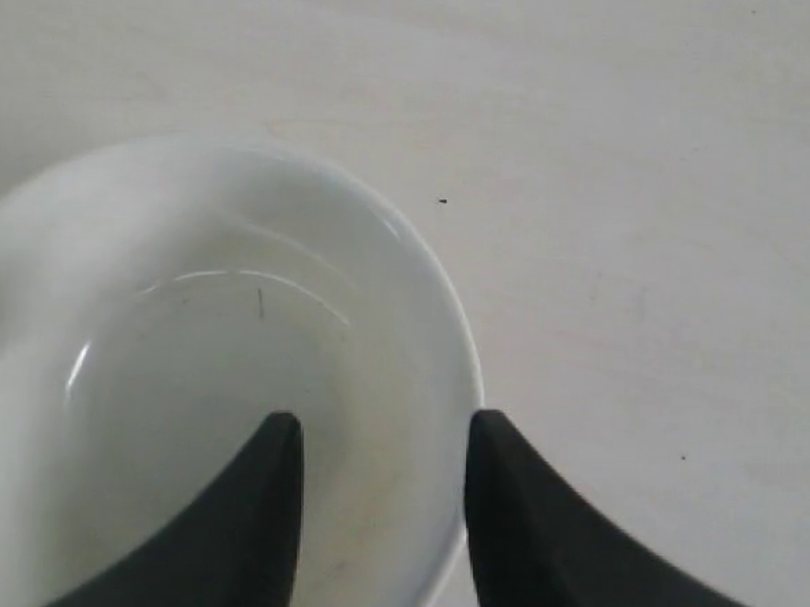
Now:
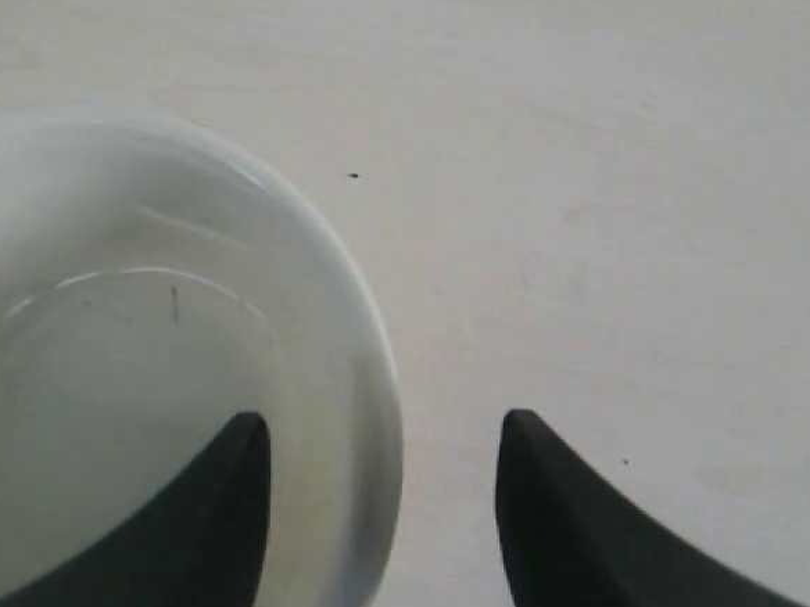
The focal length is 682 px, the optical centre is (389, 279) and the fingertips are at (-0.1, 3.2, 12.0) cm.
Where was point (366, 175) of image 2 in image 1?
[454, 200]
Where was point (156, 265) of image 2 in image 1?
[249, 269]
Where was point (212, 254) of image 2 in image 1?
[302, 261]
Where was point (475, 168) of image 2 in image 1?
[549, 197]
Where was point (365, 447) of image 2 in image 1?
[440, 431]
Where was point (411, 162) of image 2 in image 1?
[494, 190]
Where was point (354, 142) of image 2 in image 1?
[444, 171]
